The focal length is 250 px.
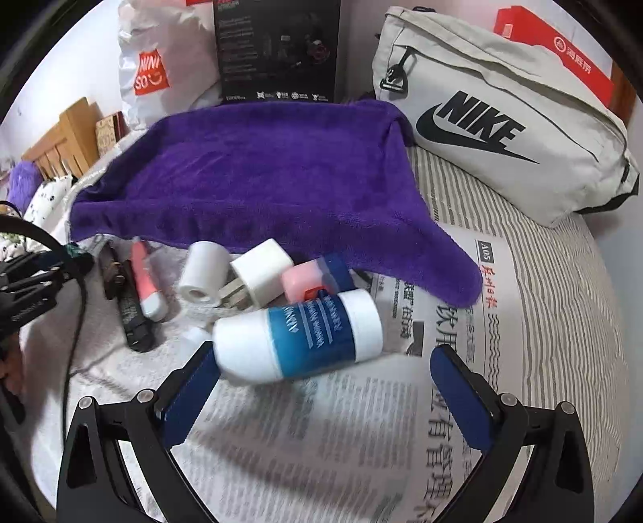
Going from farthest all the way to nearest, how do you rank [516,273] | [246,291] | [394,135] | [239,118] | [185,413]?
[239,118] > [394,135] > [516,273] > [246,291] > [185,413]

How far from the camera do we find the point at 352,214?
0.451 feet

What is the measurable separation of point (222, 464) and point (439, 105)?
353 millimetres

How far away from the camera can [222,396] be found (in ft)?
0.368

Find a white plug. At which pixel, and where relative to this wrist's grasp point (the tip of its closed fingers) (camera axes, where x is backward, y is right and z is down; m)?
[261,272], offset (-0.001, -0.036, -0.037)

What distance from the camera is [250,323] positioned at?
0.340 ft

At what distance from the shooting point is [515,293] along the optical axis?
0.146 metres

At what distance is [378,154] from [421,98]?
9.2 centimetres

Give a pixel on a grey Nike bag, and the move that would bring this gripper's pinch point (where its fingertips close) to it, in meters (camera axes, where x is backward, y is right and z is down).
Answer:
[502,133], offset (-0.048, 0.181, -0.182)

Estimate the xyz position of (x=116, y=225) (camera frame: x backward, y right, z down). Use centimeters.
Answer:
(-16.0, -19.0, -4.3)

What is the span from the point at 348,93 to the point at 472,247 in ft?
1.264

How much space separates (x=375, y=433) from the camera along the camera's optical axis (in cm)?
10.4

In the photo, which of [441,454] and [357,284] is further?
[357,284]

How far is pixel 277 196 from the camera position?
0.195 meters

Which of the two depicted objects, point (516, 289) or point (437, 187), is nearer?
point (516, 289)

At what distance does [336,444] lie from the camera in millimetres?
101

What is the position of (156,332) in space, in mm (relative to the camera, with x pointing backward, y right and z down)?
(-129, -110, 38)

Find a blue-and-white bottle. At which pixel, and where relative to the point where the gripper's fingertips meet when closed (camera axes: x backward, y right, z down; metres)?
(297, 334), offset (0.027, -0.013, -0.011)

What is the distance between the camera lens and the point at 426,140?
0.247 meters

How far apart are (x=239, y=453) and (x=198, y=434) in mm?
24

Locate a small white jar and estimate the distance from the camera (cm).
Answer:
(201,272), 12.7 cm
